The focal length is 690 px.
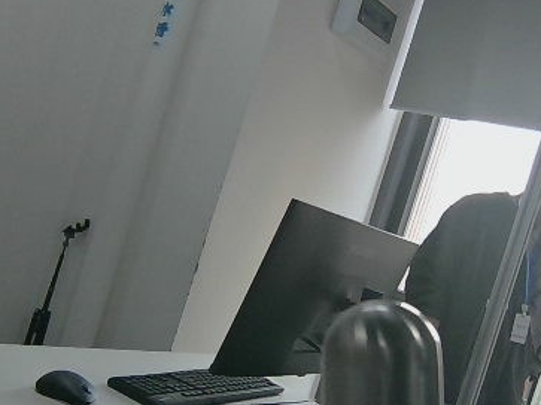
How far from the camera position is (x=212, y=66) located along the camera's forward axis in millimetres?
2693

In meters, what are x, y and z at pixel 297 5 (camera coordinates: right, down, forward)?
(0.103, -0.737, 2.652)

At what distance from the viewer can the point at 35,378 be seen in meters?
1.29

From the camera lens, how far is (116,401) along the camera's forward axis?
1.30 m

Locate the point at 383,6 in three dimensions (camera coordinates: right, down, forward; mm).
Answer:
(488, -841, 3009)

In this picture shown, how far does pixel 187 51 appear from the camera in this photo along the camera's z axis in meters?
2.80

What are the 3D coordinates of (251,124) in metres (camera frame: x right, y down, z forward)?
(-0.069, -0.287, 2.596)

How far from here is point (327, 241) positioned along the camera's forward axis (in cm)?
122.2

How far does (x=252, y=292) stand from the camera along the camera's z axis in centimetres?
112.0

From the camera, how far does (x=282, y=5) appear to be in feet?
8.49

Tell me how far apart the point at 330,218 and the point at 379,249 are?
224 millimetres

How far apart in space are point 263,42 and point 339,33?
0.45 meters

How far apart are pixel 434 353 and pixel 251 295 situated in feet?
3.29

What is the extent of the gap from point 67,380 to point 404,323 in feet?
3.97

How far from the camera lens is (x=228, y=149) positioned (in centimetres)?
255.7

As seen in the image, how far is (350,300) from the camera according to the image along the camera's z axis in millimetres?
1361

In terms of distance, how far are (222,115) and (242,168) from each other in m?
0.21
